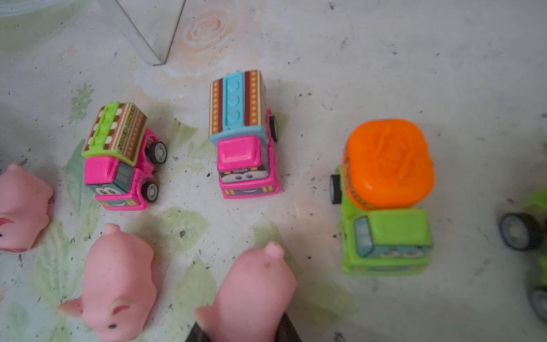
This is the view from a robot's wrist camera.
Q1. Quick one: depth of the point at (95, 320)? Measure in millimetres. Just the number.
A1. 87

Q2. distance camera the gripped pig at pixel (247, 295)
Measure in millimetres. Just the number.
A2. 81

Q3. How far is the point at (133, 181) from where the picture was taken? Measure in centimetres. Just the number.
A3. 12

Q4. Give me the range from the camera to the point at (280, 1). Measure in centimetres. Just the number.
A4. 17

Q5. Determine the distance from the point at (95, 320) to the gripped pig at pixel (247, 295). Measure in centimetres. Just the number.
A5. 7

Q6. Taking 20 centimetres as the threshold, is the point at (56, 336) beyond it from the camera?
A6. No.

